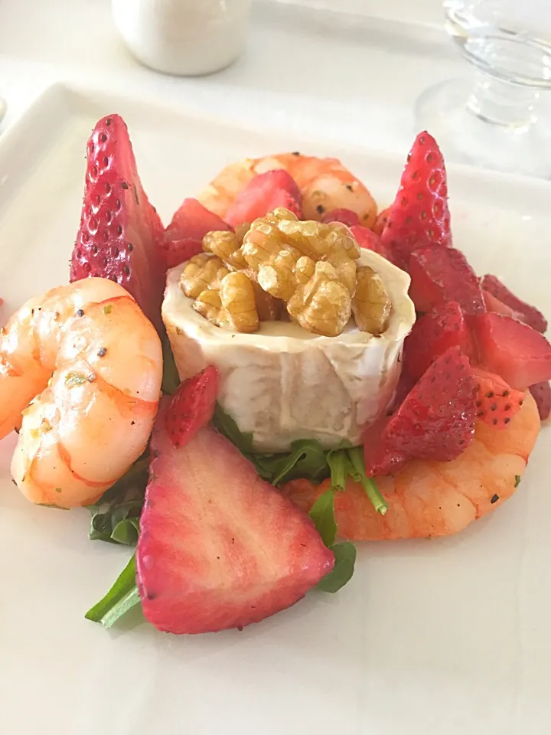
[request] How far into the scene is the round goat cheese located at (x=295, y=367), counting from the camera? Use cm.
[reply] 24.2 centimeters.
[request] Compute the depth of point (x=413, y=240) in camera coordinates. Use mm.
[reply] 280 millimeters.
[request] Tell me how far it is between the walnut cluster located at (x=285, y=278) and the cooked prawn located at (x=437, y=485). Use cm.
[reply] 5.7 centimeters.
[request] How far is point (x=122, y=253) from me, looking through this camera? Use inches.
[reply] 10.0 inches.
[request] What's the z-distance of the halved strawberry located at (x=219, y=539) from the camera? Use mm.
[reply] 230 millimeters.
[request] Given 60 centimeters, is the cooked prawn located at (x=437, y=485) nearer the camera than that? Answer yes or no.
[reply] Yes.
